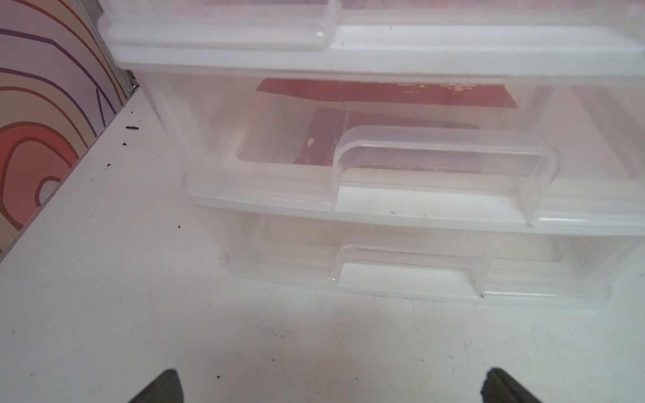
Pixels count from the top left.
Question: How far off is the spot at pixel (520, 29) from whoever took this picture in millimeters? A rough figure will do.
Answer: 87 millimeters.

Question: Which one's nearer, the spot at pixel (373, 31) or the spot at pixel (119, 189)?
Answer: The spot at pixel (373, 31).

Question: Between the spot at pixel (633, 273) and the spot at pixel (332, 78), which is at greater depth?
Answer: The spot at pixel (633, 273).

